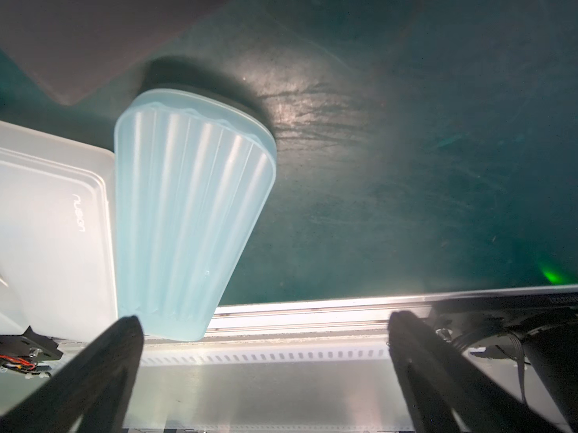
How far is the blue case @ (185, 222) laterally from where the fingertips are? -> Left: 0.042m.
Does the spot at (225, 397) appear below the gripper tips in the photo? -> Yes.
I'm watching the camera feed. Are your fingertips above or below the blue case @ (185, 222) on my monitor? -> Below.
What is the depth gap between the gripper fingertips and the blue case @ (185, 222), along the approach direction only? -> Roughly 0.060m.
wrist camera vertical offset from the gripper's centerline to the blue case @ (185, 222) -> Up: 0.006m.
